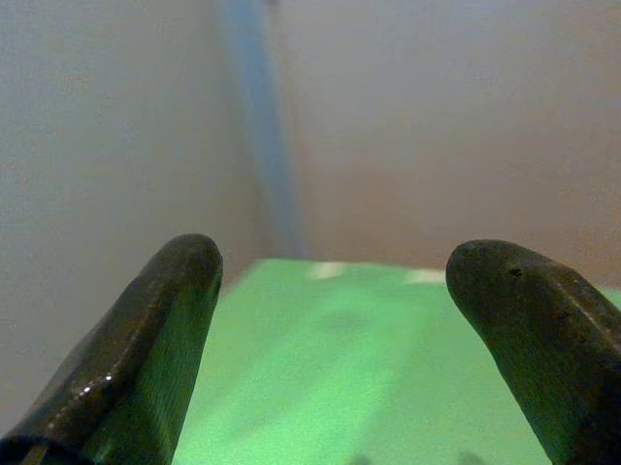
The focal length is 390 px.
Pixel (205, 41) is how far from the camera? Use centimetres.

85.2 centimetres

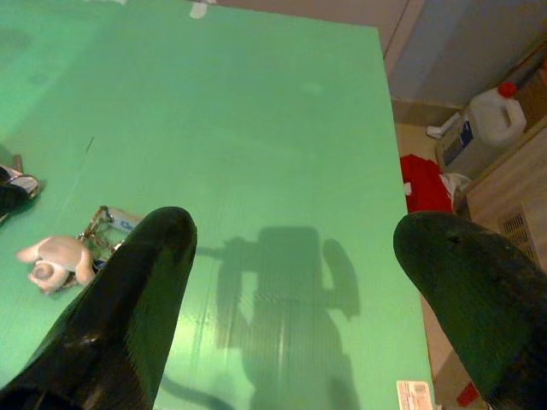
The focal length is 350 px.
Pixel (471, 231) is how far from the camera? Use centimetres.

7.7 centimetres

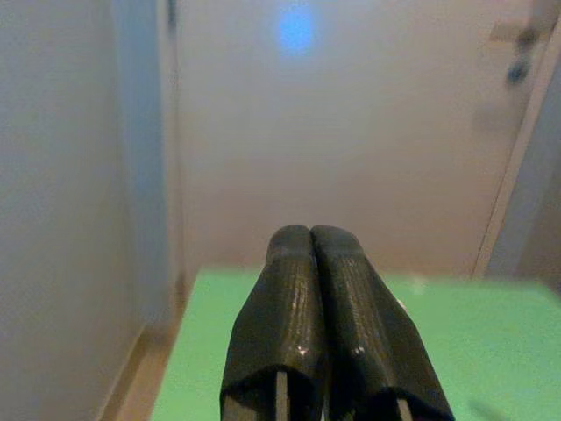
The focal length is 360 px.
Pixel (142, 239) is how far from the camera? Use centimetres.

92.3 centimetres

